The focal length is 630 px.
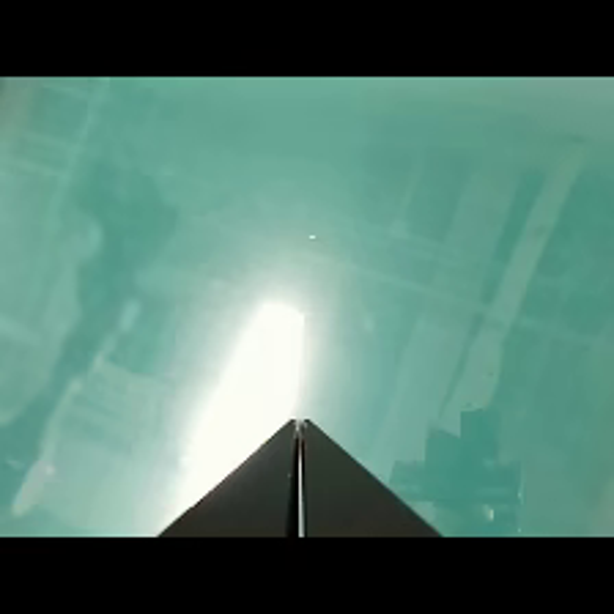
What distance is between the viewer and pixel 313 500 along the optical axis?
12.9 centimetres

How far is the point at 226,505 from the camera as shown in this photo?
0.116 metres

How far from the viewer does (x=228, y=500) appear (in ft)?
0.386

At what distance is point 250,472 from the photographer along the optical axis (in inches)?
5.14

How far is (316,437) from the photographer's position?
15.2 cm

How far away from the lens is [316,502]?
0.126 m

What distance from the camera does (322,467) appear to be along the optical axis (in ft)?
0.439

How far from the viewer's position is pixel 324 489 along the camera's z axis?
12.3 centimetres
